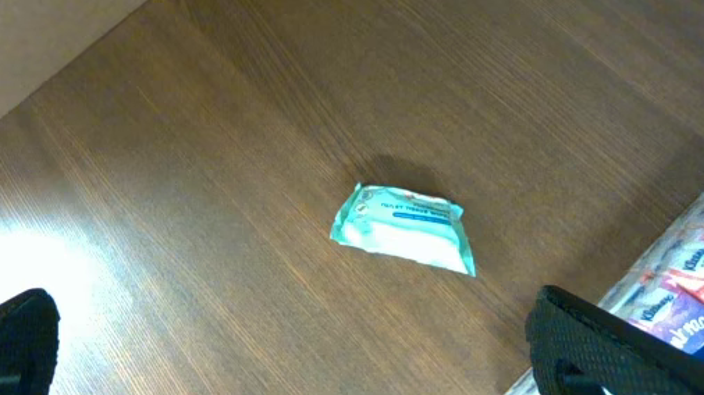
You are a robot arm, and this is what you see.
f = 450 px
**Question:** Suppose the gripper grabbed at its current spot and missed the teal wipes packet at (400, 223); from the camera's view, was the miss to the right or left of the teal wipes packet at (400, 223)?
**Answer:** left

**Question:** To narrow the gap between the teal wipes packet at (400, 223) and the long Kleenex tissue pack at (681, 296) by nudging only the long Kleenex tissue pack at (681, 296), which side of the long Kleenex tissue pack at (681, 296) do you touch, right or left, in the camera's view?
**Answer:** right

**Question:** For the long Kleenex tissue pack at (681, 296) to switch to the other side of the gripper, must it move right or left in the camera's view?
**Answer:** left

